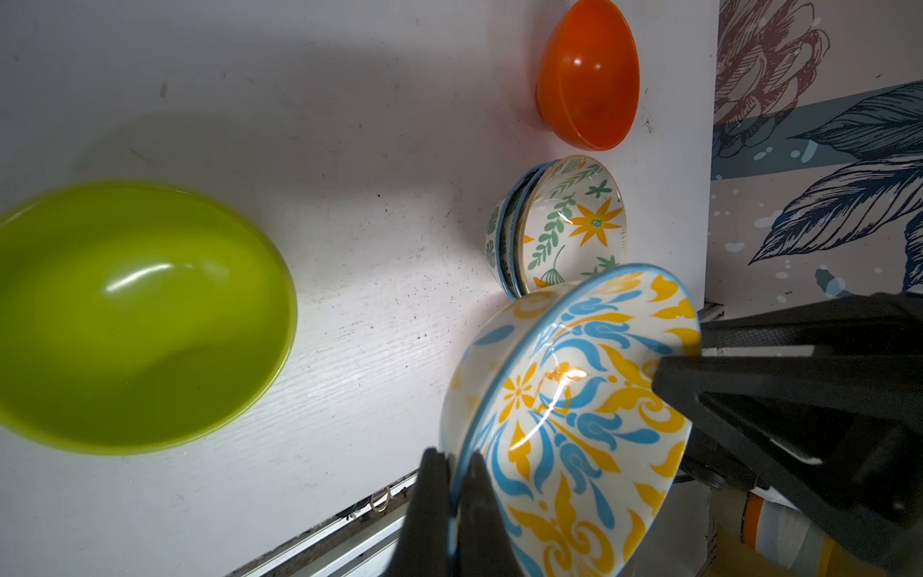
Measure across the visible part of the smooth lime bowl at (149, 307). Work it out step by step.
Real size ≈ 10.9 cm
Edge pixels: (148, 183), (148, 451)
Apparent size = 451 - 183 = 268 px
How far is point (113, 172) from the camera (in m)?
0.17
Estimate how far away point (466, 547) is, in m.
0.06
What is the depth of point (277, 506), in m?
0.23
